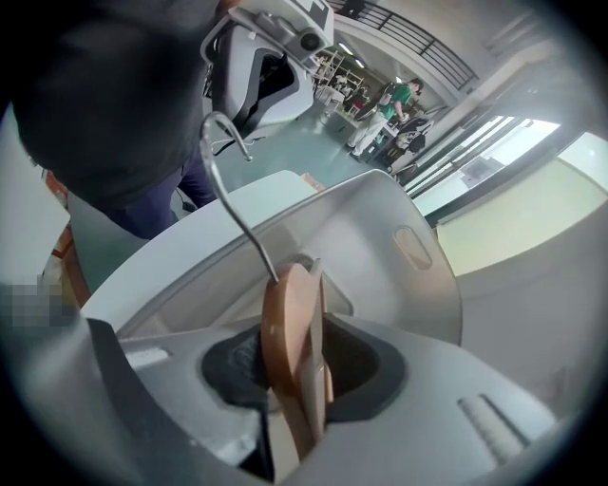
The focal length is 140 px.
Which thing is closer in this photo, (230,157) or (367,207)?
(367,207)

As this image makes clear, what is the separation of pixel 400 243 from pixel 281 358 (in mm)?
228

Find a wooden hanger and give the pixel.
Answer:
(290,350)

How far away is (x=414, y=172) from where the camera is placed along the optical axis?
82.67 inches

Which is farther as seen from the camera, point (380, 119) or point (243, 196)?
point (380, 119)

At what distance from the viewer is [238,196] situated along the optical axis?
0.322 metres

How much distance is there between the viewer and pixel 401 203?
0.171 meters

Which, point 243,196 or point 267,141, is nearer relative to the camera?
point 243,196

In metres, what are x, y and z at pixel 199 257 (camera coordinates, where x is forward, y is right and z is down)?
(0.238, -0.200, 0.033)

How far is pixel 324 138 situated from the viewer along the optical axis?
7.413ft

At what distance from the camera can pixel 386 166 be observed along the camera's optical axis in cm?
280.3

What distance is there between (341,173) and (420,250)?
2120mm

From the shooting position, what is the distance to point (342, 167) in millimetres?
2087

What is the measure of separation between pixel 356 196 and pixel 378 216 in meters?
0.046

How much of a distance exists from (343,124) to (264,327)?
166.58 inches

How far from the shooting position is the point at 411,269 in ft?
0.699

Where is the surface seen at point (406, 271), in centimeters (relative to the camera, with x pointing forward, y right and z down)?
(22.2, 18.1, 5.6)

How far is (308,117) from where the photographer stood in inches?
94.59
